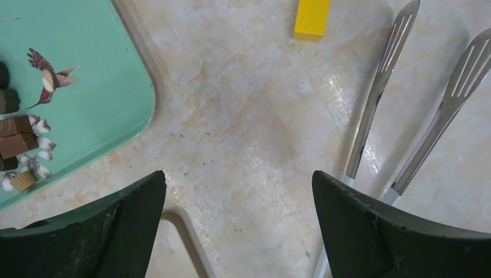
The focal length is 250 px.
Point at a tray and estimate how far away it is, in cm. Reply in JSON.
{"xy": [89, 117], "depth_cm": 27.3}
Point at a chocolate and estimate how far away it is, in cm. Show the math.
Pixel: (17, 144)
Opposite edges: (15, 134), (20, 154)
Size in the image = √((20 - 15)² + (154 - 134)²) = 21 px
Physical size ≈ 2.2 cm
Depth = focal length × physical size / size in the image = 250 × 2.2 / 21 = 26.2 cm
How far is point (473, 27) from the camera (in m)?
0.21
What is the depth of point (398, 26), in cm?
21.6
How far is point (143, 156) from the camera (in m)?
0.28
